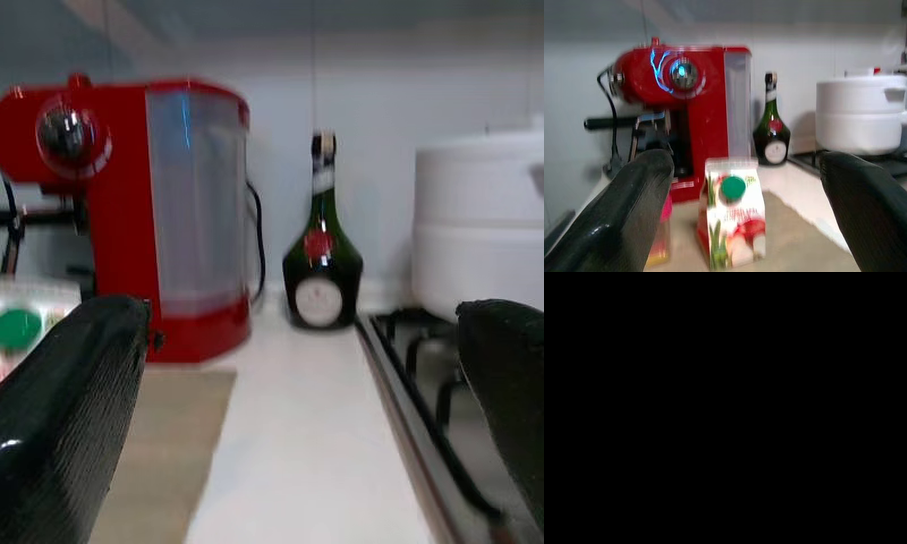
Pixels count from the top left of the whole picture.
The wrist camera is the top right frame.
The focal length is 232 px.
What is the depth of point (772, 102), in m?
0.61
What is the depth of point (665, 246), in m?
0.28
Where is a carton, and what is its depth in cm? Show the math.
Location: (733, 218)
Opposite edges: (698, 214), (764, 212)
Apparent size = sqrt((764 - 698)^2 + (214 - 212)^2) = 66 px
True size ≈ 7.8 cm
Depth = focal length * true size / apparent size = 232 * 7.8 / 66 = 27.4 cm
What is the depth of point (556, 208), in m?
0.57
